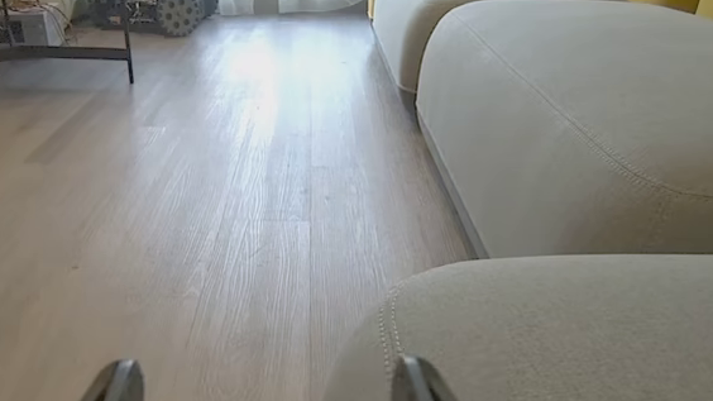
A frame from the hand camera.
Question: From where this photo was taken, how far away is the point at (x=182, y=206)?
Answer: Close to 4.3 ft.

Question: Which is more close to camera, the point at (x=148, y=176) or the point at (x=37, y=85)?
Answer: It's the point at (x=148, y=176).

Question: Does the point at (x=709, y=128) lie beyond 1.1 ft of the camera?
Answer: Yes.

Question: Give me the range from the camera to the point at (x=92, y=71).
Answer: Depth: 7.9 ft.

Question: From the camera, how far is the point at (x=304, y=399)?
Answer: I'd say 2.6 ft.

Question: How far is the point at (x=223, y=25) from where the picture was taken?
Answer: The point at (x=223, y=25) sits about 10.9 ft away.

